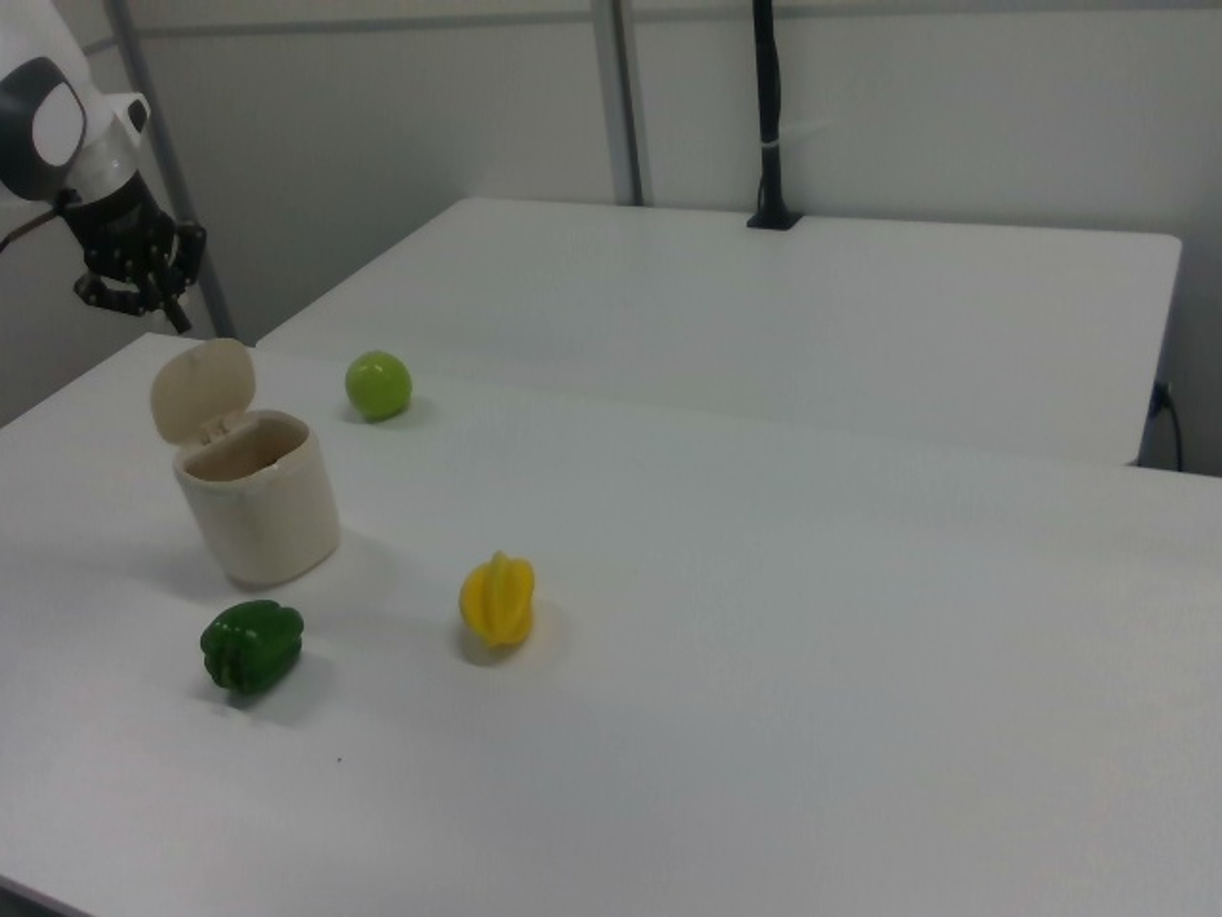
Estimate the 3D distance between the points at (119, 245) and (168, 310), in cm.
10.5
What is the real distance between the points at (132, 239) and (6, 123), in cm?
19.6
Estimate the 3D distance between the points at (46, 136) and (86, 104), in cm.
9.1
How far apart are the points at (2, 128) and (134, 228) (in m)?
0.191
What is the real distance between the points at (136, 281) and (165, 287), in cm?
3.2
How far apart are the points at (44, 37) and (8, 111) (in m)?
0.089
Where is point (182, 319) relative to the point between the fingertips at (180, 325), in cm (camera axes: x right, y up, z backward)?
0.8, 0.4, 1.6
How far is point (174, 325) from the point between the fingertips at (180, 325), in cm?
1.8
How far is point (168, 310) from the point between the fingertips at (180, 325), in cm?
3.3
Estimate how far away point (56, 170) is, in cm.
86.5
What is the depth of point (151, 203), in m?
1.024
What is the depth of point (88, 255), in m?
1.029
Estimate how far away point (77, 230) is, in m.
1.002
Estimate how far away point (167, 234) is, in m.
1.062
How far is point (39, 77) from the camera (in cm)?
85.5
